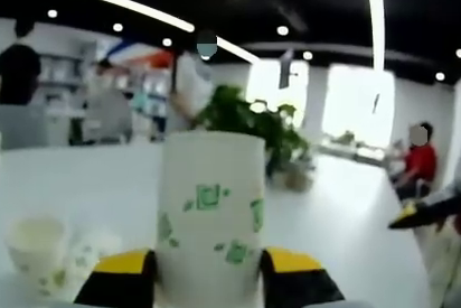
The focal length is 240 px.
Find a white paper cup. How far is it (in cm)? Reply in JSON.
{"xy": [212, 196], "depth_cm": 9.5}
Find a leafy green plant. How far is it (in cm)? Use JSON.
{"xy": [228, 112], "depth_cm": 68.6}
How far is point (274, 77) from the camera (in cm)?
529.9
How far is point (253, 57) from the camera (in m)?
5.53
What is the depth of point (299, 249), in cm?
38.3
